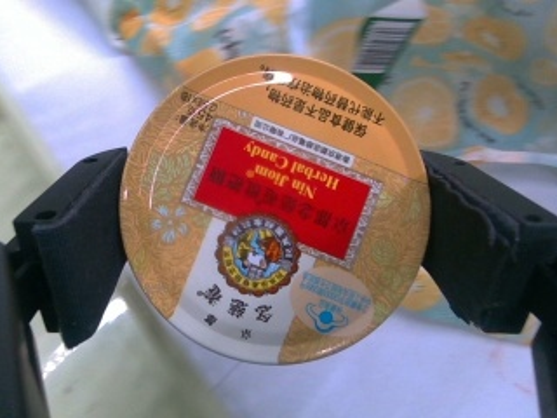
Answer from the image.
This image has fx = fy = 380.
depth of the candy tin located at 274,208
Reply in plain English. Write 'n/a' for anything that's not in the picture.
Around 7.9 cm.
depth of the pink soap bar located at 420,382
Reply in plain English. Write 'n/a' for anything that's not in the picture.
n/a
